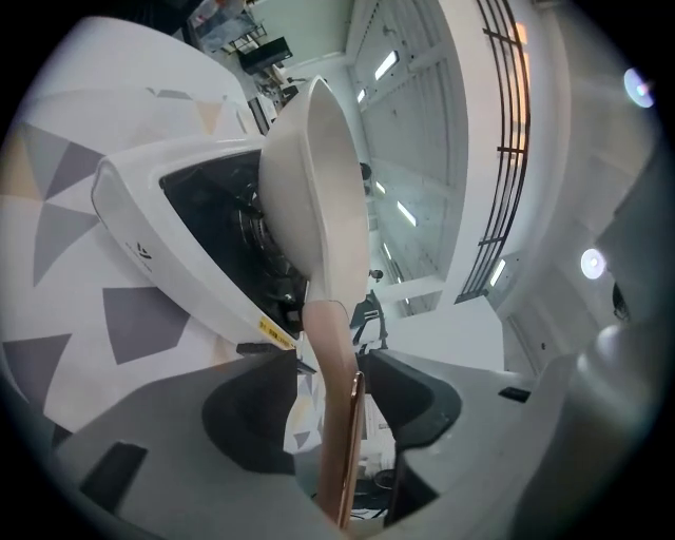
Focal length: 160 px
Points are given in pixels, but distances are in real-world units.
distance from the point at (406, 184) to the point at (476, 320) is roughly 3.57 m
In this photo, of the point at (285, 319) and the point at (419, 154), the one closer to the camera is the point at (285, 319).
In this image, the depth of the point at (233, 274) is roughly 0.13 m.
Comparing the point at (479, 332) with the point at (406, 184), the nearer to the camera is the point at (479, 332).
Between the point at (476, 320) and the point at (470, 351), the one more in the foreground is the point at (470, 351).
